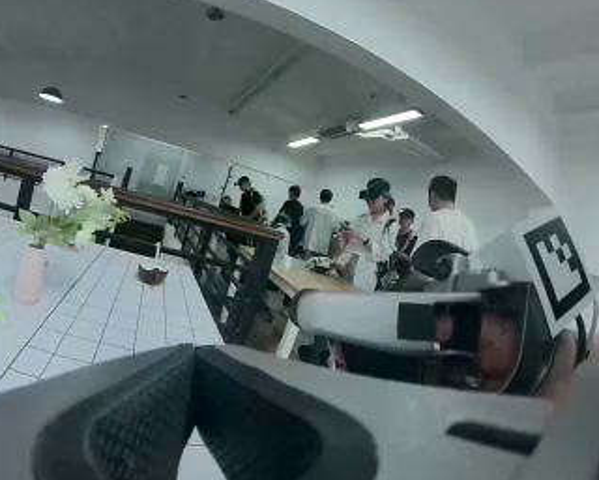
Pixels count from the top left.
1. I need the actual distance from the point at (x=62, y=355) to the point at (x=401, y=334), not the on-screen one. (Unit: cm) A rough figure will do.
49cm.
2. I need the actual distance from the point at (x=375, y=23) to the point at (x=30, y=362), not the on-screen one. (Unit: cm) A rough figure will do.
219cm.
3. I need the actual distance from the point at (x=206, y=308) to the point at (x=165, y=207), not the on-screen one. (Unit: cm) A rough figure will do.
60cm.
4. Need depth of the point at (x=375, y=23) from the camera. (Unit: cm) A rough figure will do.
156cm.
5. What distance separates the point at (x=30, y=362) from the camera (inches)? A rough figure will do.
11in.
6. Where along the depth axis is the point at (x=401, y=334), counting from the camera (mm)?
150mm.
